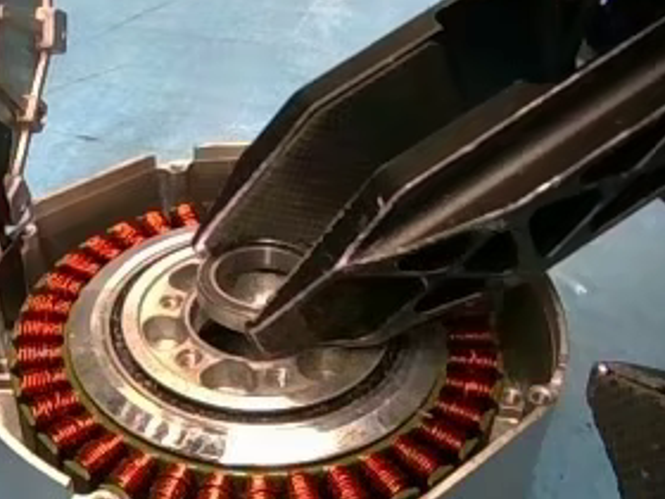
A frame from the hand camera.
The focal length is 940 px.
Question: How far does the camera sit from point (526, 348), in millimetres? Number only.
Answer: 157

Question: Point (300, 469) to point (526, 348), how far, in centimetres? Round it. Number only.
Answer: 5

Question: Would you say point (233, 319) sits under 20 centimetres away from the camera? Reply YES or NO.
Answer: YES

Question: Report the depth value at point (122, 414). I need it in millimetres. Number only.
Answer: 131

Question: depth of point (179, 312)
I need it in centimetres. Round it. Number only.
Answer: 15

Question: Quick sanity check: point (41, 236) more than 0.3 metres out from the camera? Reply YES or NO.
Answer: NO

